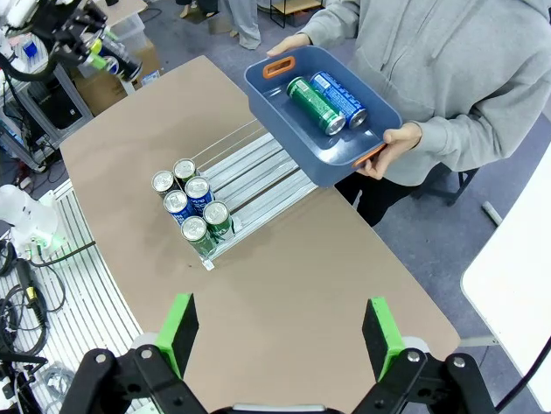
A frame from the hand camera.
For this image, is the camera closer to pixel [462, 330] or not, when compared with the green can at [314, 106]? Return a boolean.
false
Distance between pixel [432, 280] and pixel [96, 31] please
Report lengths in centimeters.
183.5
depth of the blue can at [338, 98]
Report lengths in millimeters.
597
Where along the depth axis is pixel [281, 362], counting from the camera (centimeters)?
63.5
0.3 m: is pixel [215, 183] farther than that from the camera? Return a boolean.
true
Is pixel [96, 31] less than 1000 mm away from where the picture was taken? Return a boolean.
true
